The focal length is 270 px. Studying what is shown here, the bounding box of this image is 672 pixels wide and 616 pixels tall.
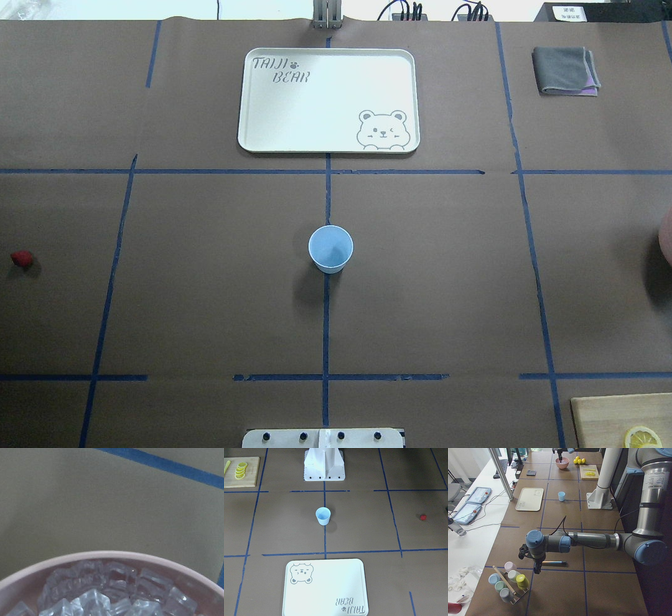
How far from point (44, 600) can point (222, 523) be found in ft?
0.55

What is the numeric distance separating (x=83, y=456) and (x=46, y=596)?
0.12 metres

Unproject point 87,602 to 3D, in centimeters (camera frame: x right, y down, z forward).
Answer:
(-1.7, 4.8, 18.1)

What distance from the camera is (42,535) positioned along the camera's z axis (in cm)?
22.4

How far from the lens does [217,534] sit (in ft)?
0.81

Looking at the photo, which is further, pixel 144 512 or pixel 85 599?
pixel 144 512

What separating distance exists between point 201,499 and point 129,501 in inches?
2.53

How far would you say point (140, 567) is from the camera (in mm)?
186

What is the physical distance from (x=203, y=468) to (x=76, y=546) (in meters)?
0.13

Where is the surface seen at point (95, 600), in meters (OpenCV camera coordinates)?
(-0.011, 0.047, 0.181)

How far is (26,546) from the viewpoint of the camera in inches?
8.76

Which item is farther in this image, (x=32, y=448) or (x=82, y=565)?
(x=32, y=448)

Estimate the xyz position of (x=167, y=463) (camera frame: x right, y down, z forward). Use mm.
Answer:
(48, -59, 233)

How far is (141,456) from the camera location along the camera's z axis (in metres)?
0.23

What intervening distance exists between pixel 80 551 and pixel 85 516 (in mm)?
30

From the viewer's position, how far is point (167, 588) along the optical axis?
0.618 feet

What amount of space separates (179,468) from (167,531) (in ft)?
0.18

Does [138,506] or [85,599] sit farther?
[138,506]

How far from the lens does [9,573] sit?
22.2 cm

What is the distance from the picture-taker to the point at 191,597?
18.6cm

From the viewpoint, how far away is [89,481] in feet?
0.74
